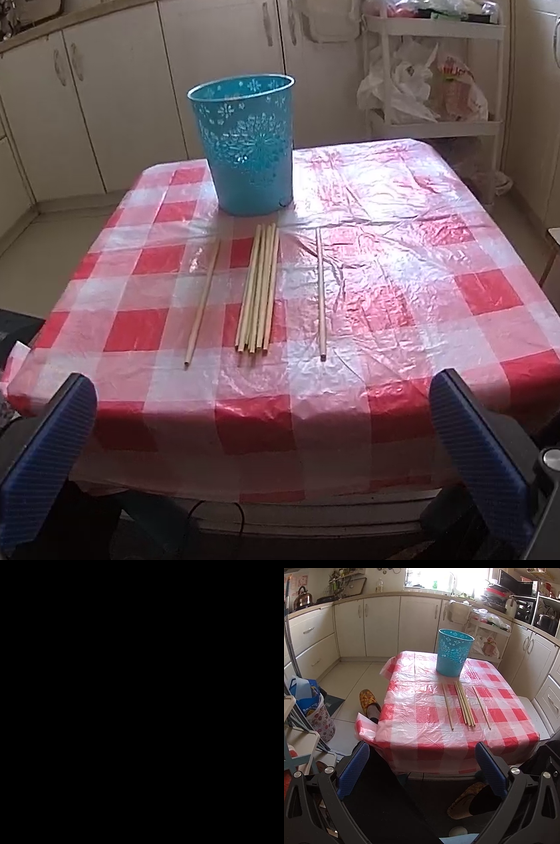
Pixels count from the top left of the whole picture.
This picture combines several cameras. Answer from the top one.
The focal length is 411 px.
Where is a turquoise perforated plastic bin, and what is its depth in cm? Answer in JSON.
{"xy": [251, 144], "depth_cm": 46.2}
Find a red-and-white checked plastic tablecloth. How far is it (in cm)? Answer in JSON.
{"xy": [427, 297], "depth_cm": 35.7}
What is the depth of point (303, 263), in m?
0.430
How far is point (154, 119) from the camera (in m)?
1.330
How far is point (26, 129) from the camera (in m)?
1.377
